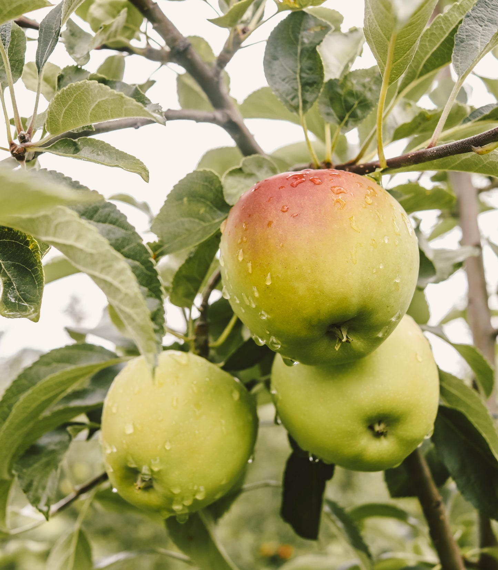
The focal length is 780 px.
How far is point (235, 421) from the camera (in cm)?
39.0
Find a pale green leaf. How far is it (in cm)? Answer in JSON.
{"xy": [90, 107], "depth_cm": 31.3}
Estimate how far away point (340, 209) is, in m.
0.320
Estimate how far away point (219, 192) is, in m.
0.387
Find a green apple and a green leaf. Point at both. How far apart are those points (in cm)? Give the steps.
Green apple: at (319, 265), depth ≈ 31.1 cm
Green leaf: at (105, 267), depth ≈ 25.7 cm
Difference in the image plane ≈ 7.5 cm
Depth difference = 31.1 - 25.7 = 5.4 cm
Total distance = √(difference in the image plane² + depth difference²) = √(7.5² + 5.4²) = 9.2 cm
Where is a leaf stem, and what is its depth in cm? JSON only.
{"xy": [383, 99], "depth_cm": 33.9}
